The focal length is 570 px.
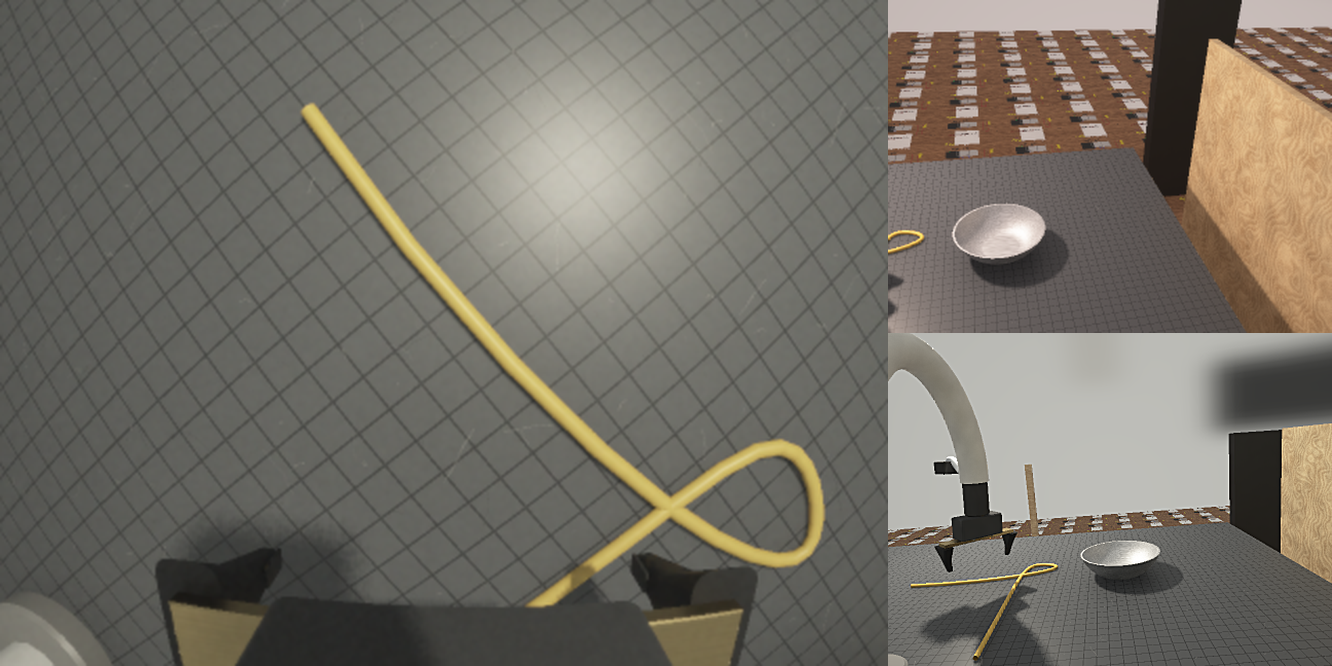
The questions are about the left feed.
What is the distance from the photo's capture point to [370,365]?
217 mm

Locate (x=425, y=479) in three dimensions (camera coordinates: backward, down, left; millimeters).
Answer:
(-218, 57, 7)

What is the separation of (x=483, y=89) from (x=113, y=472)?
0.230 m

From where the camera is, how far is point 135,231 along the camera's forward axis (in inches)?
8.73

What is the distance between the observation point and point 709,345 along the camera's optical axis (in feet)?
0.684

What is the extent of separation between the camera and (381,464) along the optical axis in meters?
0.218

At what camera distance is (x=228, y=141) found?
21.8cm

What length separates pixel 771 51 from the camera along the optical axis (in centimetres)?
20.1

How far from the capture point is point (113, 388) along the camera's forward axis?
0.225 meters

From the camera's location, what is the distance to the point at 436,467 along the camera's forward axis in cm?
21.7

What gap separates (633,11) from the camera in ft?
0.672

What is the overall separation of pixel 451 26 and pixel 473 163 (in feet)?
0.197

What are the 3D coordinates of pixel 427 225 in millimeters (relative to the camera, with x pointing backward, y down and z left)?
(-214, -40, 6)

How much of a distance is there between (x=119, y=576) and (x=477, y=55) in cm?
28.4

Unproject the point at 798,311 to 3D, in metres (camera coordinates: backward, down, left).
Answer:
(-0.205, -0.007, -0.146)
